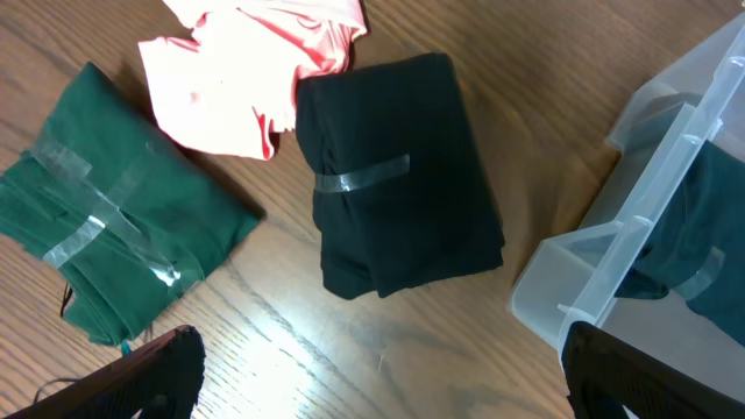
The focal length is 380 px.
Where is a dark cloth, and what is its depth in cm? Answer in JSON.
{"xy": [410, 227], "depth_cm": 27.1}
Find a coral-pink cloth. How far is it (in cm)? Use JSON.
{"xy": [224, 77], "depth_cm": 29.4}
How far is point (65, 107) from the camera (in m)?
0.272
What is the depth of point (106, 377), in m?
0.067
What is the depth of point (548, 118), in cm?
32.9
